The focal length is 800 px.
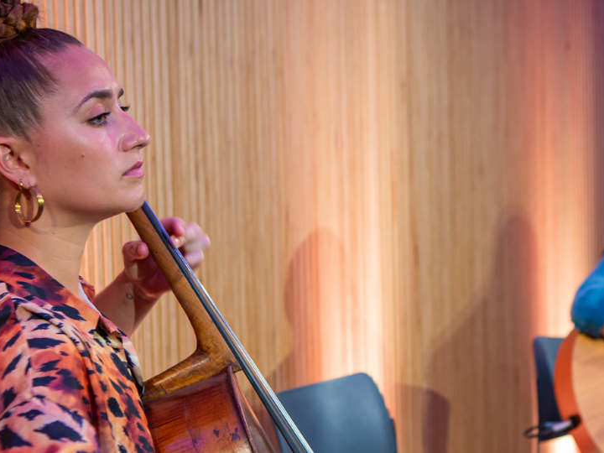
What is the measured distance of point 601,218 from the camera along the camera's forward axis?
4.21 metres

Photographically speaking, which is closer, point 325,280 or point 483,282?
point 325,280

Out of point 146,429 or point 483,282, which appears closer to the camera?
point 146,429

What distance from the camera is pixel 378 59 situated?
282 centimetres

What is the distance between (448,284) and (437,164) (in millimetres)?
488

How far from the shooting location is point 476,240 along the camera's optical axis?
3.31m

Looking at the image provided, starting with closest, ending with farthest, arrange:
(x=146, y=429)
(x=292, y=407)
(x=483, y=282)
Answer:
(x=146, y=429) → (x=292, y=407) → (x=483, y=282)

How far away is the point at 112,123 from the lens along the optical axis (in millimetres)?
1226

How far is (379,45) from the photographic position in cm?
282

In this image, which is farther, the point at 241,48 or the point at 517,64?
the point at 517,64

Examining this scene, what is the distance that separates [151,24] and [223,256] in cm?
64

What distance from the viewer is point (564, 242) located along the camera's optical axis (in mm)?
3912

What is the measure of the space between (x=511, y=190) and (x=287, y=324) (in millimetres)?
1463

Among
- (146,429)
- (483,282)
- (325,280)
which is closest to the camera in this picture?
(146,429)

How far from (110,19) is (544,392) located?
1997 mm

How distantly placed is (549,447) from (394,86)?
6.66ft

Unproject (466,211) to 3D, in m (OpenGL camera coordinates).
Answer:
(0.67, 0.06, -3.25)

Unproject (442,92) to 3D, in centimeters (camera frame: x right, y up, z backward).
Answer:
(55, 52, -310)

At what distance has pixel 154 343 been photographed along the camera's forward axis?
2.11 meters

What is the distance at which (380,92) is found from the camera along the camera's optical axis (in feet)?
9.27

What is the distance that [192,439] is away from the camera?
116 cm

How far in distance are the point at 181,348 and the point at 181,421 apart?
1.03 meters

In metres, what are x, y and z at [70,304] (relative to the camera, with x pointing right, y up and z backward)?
(-0.31, -0.11, -1.14)
